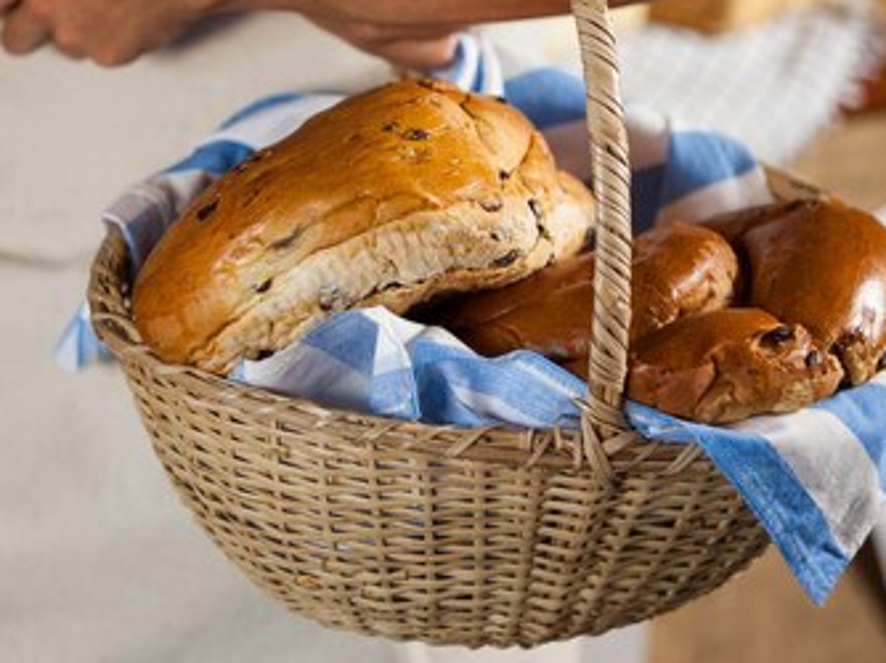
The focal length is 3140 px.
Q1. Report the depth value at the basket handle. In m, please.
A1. around 1.39 m

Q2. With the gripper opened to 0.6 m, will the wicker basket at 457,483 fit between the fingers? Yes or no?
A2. yes

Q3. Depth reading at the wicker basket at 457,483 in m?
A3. around 1.40 m

